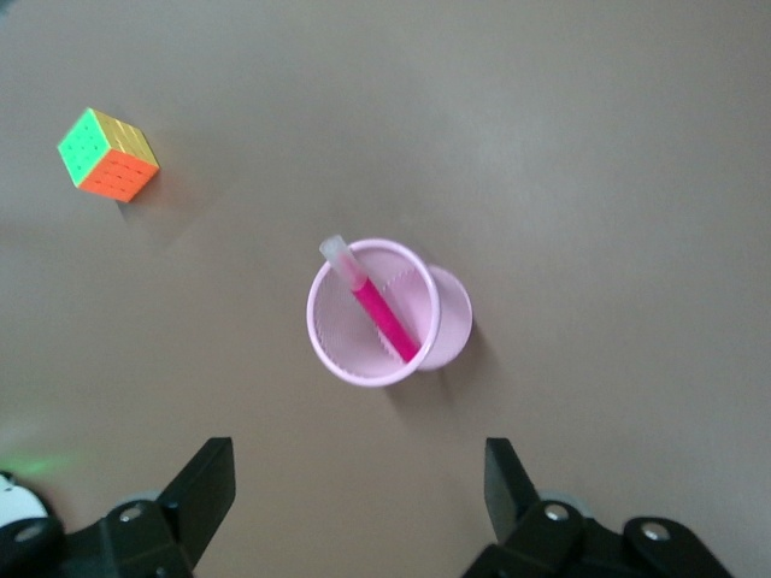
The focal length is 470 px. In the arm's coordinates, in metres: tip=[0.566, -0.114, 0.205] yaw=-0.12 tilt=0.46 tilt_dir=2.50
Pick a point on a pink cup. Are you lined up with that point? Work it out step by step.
Pink cup: pixel (359, 366)
Where the gripper would land: (482, 408)
Gap right in the picture ≈ -0.068 m
Gap up in the picture ≈ 0.034 m
Picture right, in the arm's axes = (cos(yaw), sin(yaw)) = (cos(-0.12), sin(-0.12)) = (0.993, -0.120)
Picture up, in the arm's axes = (-sin(yaw), cos(yaw)) = (0.120, 0.993)
Move = gap right × picture right + gap up × picture up = -0.068 × (0.993, -0.120) + 0.034 × (0.120, 0.993) = (-0.063, 0.042) m
Goal = tip + move = (0.566, -0.114) + (-0.063, 0.042) = (0.503, -0.072) m
Distance to move = √((-0.063)² + 0.042²) = 0.076 m
Lined up (within 0.02 m)? 0.076 ≥ 0.02, so no
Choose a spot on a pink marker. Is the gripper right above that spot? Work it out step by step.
Pink marker: pixel (333, 247)
Where the gripper would land: (482, 408)
Gap right in the picture ≈ -0.062 m
Gap up in the picture ≈ 0.106 m
Picture right, in the arm's axes = (cos(yaw), sin(yaw)) = (cos(-0.12), sin(-0.12)) = (0.993, -0.120)
Picture up, in the arm's axes = (-sin(yaw), cos(yaw)) = (0.120, 0.993)
Move = gap right × picture right + gap up × picture up = -0.062 × (0.993, -0.120) + 0.106 × (0.120, 0.993) = (-0.049, 0.113) m
Goal = tip + move = (0.566, -0.114) + (-0.049, 0.113) = (0.517, -0.001) m
Distance to move = √((-0.049)² + 0.113²) = 0.123 m
Lined up (within 0.02 m)? 0.123 ≥ 0.02, so no
